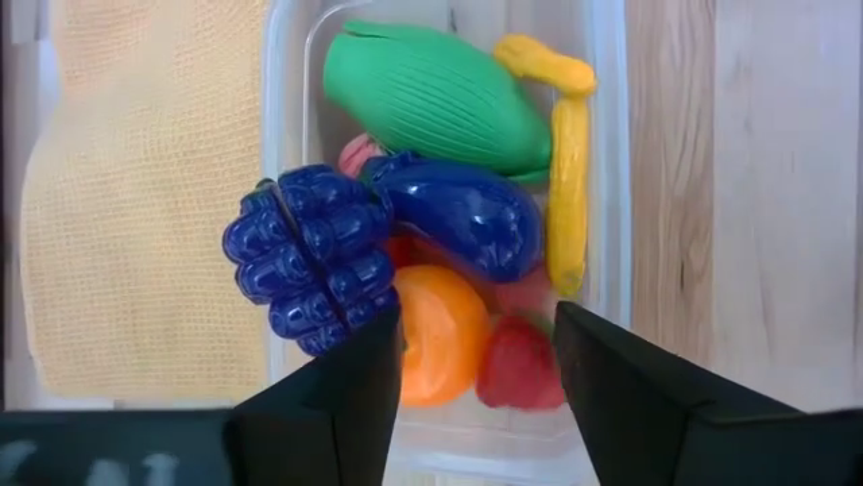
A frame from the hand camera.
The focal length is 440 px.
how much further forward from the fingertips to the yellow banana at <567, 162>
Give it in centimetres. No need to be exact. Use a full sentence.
Ignoring sideways offset, the yellow banana at <567, 162> is ahead of the fingertips along the gripper's axis by 4 centimetres.
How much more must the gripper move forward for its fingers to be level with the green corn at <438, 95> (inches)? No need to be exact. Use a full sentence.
Projected onto the approach axis, the distance from the fingertips to the green corn at <438, 95> comes to 2 inches.
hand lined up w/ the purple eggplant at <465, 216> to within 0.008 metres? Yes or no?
No.
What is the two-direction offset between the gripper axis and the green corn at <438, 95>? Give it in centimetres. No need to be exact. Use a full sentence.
In the gripper's own frame, pointing the fingers straight at the green corn at <438, 95> calls for a shift of 1 centimetre to the left and 5 centimetres up.
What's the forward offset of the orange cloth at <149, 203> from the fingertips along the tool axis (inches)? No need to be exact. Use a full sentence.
Looking down the gripper's axis, the fingertips are behind the orange cloth at <149, 203> by 4 inches.
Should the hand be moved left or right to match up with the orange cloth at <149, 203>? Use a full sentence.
To line up with the orange cloth at <149, 203>, the gripper must shift left.
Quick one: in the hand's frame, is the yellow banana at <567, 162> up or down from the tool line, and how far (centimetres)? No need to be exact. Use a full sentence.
The up/down move of the end effector in its own frame that lines it up with the yellow banana at <567, 162> is 3 centimetres up.
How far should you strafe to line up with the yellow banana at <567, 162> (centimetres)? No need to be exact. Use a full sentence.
With respect to the gripper tips, the lateral displacement of the yellow banana at <567, 162> is 3 centimetres to the right.
